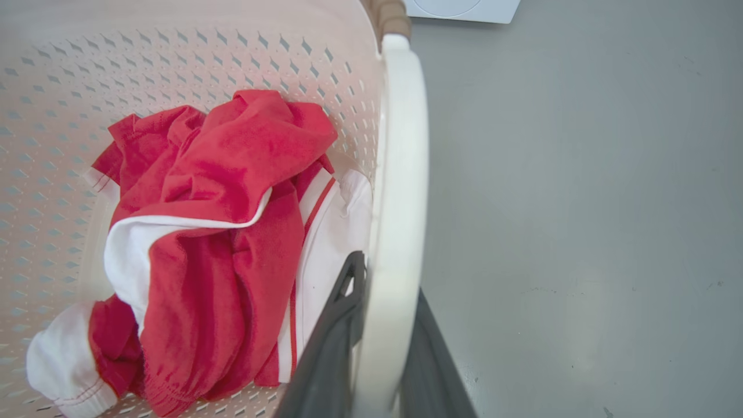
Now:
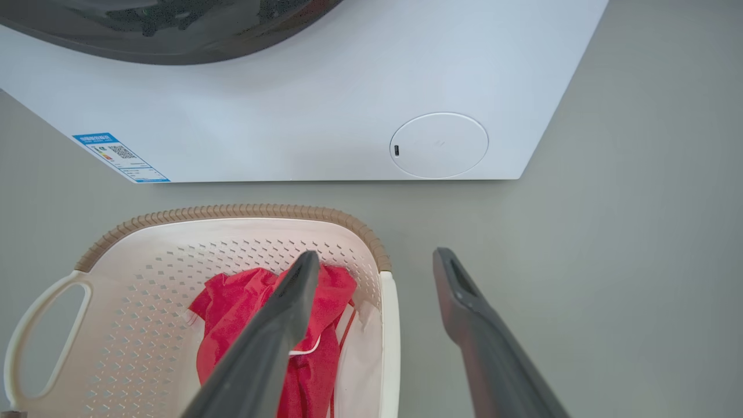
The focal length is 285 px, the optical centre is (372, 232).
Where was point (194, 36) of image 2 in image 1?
out of view
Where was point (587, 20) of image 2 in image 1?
out of view
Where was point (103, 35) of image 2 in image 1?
out of view
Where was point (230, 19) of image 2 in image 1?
out of view
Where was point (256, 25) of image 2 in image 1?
out of view
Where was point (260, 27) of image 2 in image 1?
out of view
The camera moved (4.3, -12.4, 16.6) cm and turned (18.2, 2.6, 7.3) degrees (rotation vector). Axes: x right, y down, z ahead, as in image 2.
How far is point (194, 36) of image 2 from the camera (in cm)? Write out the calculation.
Same point in image 1: out of view, so can't triangulate
Depth ≈ 23.2 cm
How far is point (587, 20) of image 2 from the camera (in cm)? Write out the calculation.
Same point in image 1: out of view, so can't triangulate
Depth ≈ 23.0 cm
